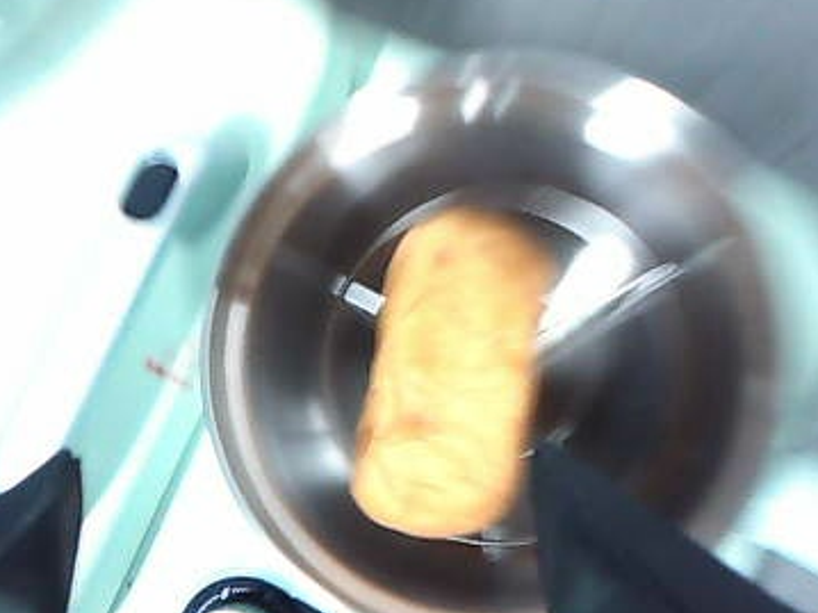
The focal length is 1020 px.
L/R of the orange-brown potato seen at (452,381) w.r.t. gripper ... right
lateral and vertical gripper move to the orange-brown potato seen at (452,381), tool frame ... 0.039 m to the right, then 0.060 m down
